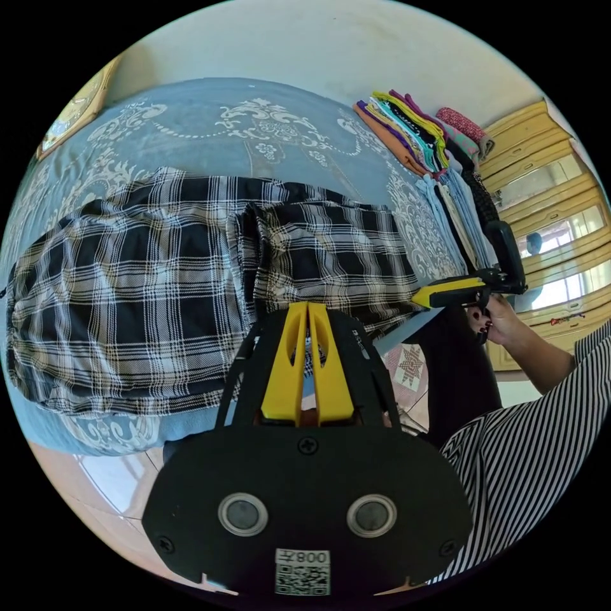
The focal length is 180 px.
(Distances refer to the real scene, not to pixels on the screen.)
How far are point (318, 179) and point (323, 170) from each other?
0.05 m

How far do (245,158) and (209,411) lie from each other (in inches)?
18.49

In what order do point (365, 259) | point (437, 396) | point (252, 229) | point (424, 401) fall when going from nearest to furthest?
point (252, 229) → point (365, 259) → point (437, 396) → point (424, 401)

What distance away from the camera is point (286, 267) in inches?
10.52

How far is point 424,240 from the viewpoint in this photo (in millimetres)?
505

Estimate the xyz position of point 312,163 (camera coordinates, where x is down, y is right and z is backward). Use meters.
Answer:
(-0.372, 0.008, -0.360)

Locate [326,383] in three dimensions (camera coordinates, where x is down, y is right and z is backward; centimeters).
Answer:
(3.1, 0.8, -7.2)

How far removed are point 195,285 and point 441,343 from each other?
0.67 metres

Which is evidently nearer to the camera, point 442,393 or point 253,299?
point 253,299

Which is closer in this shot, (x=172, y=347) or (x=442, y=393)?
(x=172, y=347)

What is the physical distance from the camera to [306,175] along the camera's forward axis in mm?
342

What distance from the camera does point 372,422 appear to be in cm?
5.7

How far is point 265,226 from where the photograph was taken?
25.2 centimetres

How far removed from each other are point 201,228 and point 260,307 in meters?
0.15

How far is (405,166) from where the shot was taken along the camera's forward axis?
63.2 cm

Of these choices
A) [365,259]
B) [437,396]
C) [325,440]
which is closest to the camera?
[325,440]

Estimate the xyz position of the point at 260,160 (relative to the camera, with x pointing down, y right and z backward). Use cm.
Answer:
(-33.0, -10.6, -30.0)

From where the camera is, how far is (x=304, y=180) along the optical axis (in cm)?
33.6

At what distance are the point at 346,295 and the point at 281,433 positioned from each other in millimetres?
268

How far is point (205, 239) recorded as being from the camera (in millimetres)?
225

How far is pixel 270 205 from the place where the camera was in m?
0.28

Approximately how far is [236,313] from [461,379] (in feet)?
1.94

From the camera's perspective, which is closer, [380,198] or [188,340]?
[188,340]
